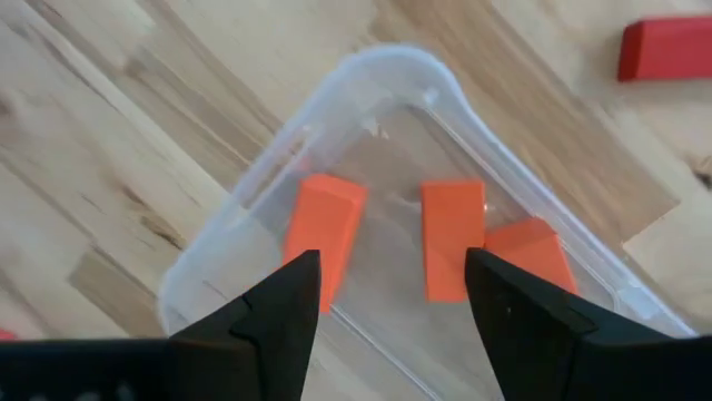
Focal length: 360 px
**Question:** How should the TCP move, along its own three axes, to reach the red block located at (668, 47) in millimetres?
**Answer:** right 117 mm; up 63 mm; forward 67 mm

